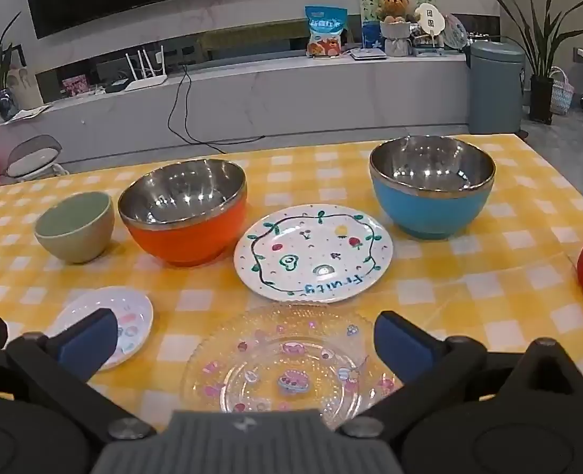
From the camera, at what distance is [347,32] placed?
67.25 inches

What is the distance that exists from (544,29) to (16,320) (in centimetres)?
212.4

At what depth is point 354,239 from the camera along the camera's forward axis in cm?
38.4

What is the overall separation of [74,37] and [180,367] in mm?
2072

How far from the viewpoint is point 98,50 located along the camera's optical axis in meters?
1.73

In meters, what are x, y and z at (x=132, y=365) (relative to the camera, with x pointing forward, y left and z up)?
(0.284, 0.122, -0.102)

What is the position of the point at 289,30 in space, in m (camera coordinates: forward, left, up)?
(1.709, -0.012, 0.968)

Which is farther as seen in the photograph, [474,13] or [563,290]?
[474,13]

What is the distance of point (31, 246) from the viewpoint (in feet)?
1.45

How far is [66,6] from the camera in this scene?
4.903 feet

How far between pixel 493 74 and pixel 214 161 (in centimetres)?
141.4

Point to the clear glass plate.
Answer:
(286, 366)

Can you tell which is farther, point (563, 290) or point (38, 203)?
point (38, 203)

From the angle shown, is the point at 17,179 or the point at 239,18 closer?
the point at 17,179

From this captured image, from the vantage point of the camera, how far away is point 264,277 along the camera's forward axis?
350 mm

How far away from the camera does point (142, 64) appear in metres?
1.73

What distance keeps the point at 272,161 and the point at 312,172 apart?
2.86 inches

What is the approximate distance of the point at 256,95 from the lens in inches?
64.53
